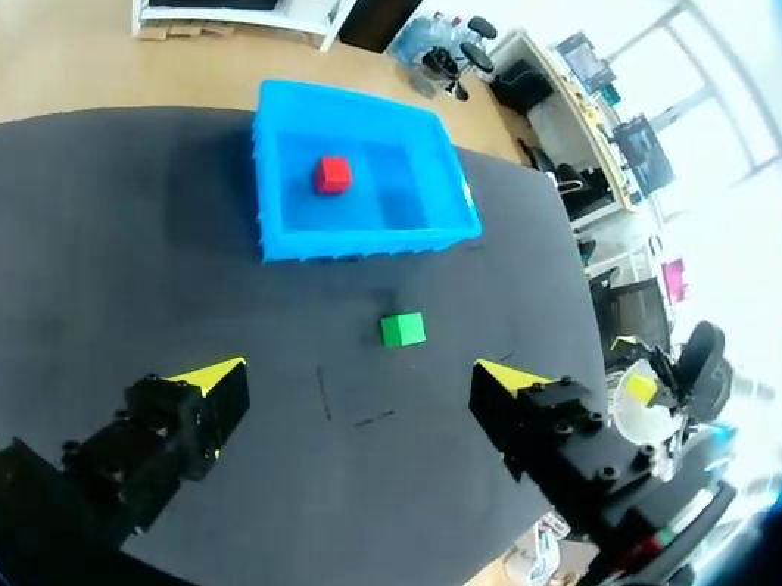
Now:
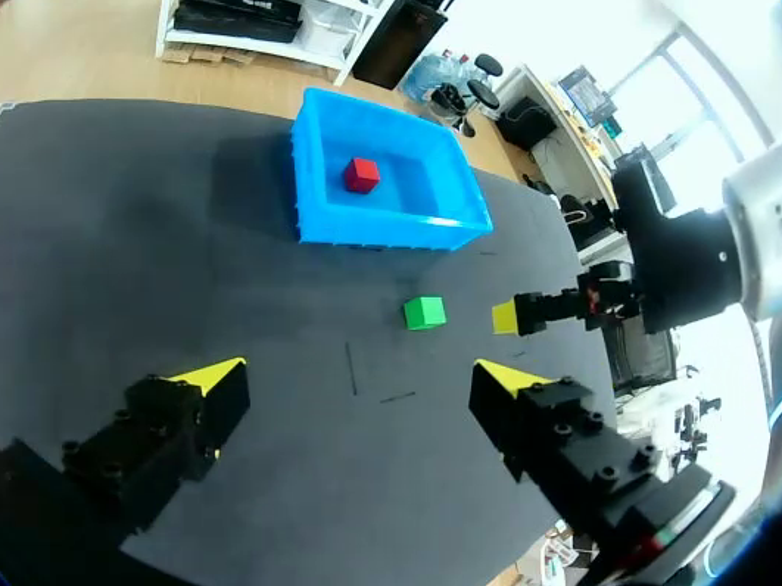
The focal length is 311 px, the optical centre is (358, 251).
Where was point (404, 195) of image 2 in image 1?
[382, 190]
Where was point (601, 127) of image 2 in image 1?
[599, 94]
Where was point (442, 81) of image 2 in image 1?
[433, 44]
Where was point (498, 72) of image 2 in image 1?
[492, 35]
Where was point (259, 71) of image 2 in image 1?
[240, 42]
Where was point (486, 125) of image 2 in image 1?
[480, 88]
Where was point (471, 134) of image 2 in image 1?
[465, 98]
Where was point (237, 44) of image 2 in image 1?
[216, 16]
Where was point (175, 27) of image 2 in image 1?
[151, 4]
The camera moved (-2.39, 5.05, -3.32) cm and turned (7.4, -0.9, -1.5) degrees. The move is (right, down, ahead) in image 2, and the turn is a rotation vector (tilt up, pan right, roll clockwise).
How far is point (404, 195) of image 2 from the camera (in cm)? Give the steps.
In image 1: (382, 190)
Lens distortion: small
Without the rotation = (382, 190) rotated by (-7.4, 0.9, 1.5) degrees = (388, 232)
Shift in y = 232 - 195 = 37 px
Pixels from centre = 232 - 251 = -19 px
Depth = (focal length × move down - pixels from centre × move ahead) / shift = (311 × 5.05 - (-19) × (-3.32)) / 37 = (1570.55 - 63.08) / 37 = 1507.47 / 37 = 40.7 cm
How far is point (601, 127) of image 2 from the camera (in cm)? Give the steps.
In image 1: (599, 94)
Lens distortion: too large to triangulate
Estimated depth ≈ 190.0 cm
